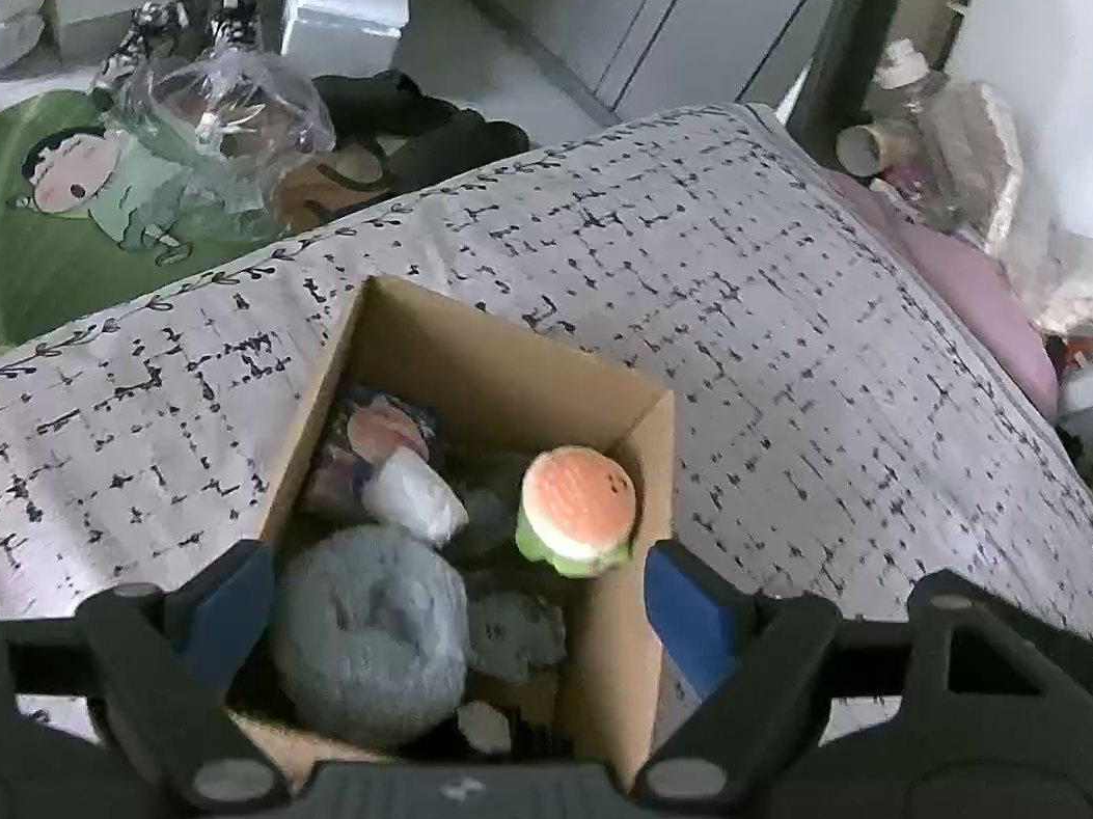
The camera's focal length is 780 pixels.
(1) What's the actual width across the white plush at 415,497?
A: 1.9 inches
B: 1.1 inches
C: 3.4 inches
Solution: B
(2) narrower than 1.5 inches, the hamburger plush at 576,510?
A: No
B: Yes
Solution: A
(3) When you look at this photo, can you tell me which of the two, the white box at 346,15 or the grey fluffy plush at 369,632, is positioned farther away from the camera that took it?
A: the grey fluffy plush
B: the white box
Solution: B
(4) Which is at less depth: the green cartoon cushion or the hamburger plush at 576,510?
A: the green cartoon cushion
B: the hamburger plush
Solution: B
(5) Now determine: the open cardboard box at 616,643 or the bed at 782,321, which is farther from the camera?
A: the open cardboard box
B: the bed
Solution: B
